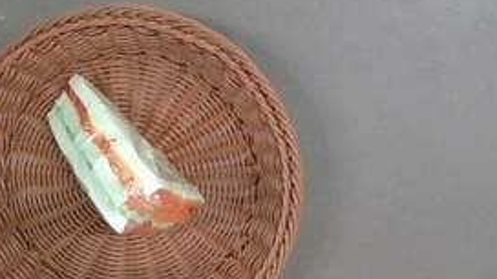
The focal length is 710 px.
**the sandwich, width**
6.0 centimetres

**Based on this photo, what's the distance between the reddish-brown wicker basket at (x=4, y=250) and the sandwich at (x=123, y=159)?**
15.5 centimetres

